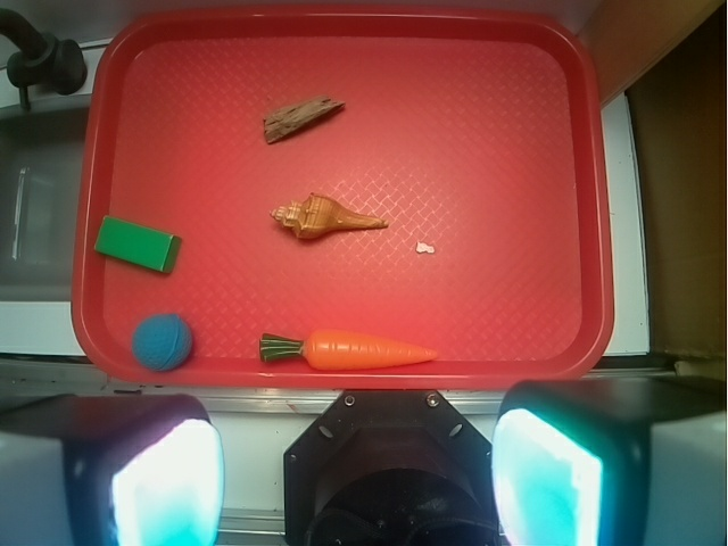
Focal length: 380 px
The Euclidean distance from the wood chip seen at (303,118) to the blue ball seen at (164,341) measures 194 mm.
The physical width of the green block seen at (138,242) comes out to 28 mm.
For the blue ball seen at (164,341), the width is 41 mm.
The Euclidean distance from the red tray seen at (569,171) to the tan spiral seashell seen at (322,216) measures 206 mm.
